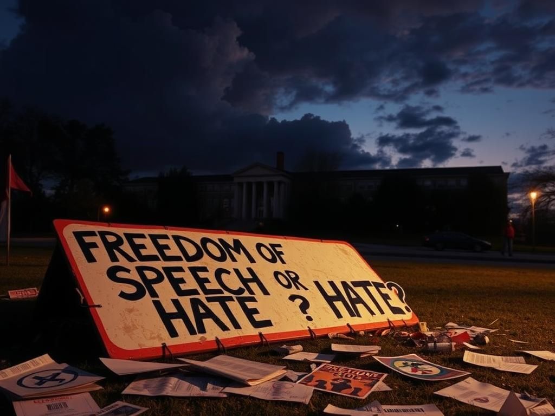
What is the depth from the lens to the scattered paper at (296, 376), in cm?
383.6
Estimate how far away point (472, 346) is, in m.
5.049
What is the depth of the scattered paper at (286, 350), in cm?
467.4
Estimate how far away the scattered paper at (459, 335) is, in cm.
530.1
